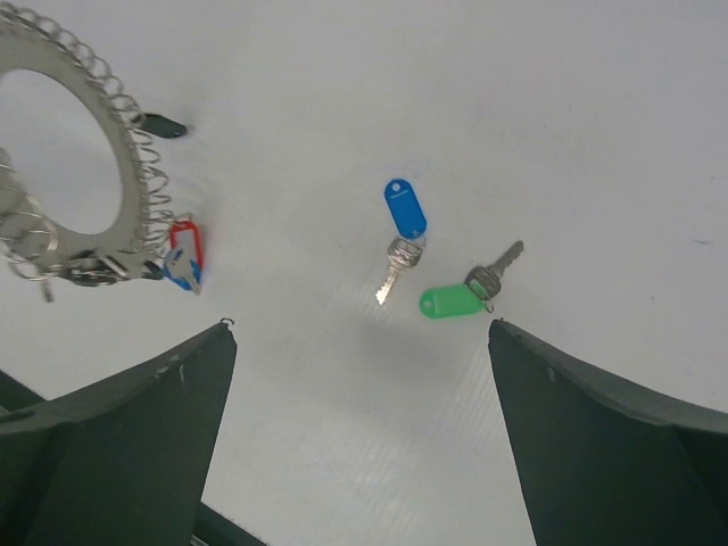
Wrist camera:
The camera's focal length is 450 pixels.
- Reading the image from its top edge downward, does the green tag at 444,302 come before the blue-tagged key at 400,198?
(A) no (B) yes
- A
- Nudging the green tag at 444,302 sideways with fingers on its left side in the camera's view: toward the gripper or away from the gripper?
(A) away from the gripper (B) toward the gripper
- A
